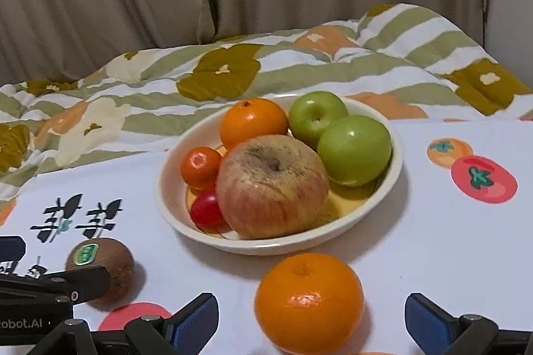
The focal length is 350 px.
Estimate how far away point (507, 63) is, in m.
1.062
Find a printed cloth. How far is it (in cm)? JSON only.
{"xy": [493, 232], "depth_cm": 23.8}
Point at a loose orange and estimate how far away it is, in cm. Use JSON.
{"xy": [308, 304], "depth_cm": 17.0}
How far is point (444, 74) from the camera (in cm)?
82.3
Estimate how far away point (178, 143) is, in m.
0.306
